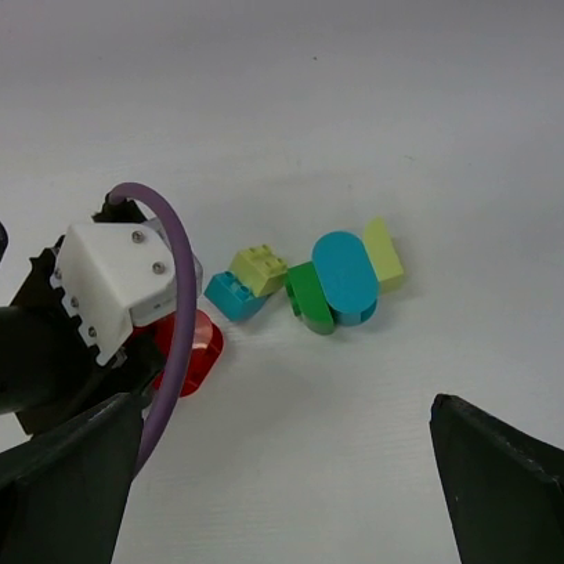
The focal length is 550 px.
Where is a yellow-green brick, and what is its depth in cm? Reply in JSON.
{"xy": [257, 268], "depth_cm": 38.4}
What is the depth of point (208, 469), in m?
0.386
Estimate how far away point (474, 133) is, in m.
0.431
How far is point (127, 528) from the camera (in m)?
0.381
